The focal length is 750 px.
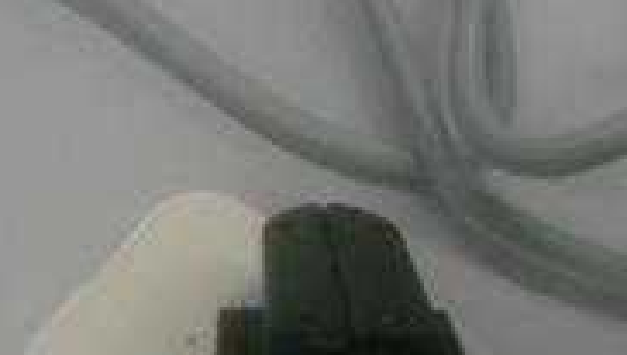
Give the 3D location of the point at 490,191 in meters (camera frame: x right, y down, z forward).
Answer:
(0.037, 0.003, 0.160)

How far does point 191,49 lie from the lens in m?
0.175

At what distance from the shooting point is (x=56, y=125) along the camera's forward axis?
0.168 metres

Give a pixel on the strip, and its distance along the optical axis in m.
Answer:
[105,311], 0.123 m

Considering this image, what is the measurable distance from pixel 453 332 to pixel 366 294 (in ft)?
0.035

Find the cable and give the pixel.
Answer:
(218, 87)

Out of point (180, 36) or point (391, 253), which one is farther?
point (180, 36)

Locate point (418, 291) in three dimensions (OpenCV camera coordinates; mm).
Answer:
(12, 13, 88)

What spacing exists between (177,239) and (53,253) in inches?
1.64

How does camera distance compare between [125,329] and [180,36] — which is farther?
[180,36]

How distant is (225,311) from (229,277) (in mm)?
37

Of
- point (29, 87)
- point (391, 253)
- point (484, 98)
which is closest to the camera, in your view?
point (391, 253)

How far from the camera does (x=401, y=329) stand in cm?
8.0

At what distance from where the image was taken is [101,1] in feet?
0.590

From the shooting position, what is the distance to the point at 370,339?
0.079 meters

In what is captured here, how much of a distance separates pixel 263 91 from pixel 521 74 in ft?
0.205

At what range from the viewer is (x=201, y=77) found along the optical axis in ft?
0.568

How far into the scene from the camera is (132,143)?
0.168m

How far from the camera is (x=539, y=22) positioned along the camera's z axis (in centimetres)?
19.1
